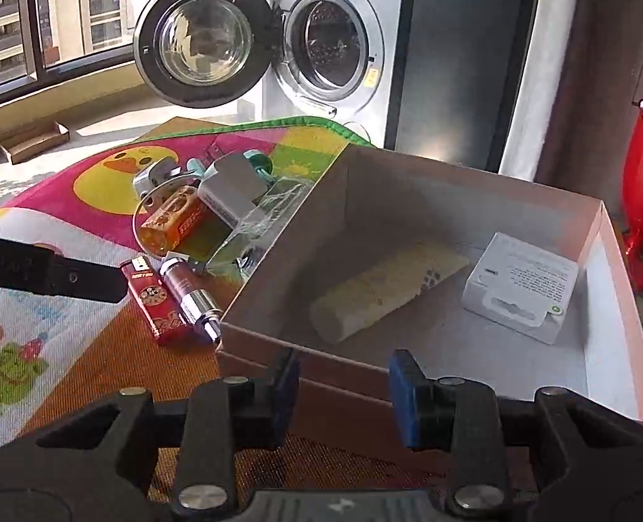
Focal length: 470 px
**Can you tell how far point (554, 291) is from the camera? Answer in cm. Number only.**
27.6

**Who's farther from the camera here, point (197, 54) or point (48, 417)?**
point (197, 54)

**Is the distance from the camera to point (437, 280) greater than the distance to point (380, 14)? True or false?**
false

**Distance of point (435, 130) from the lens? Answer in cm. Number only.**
130.3

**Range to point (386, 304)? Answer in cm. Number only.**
28.9

